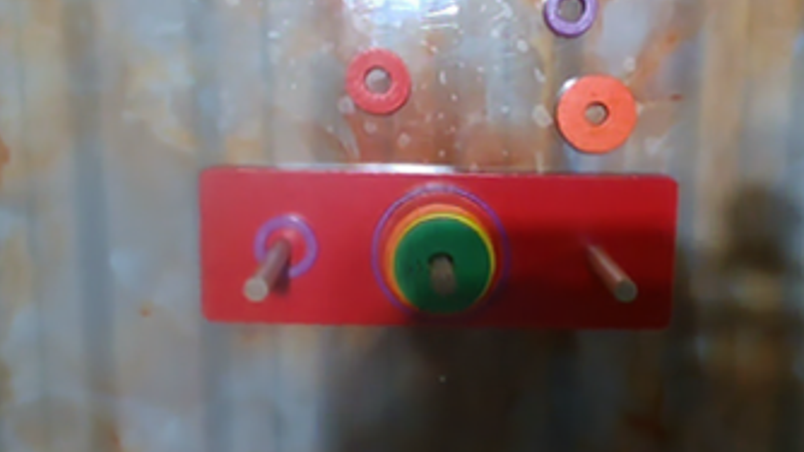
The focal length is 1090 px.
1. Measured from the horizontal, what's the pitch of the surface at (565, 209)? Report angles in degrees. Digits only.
2
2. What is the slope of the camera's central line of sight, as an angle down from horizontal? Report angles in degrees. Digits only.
80
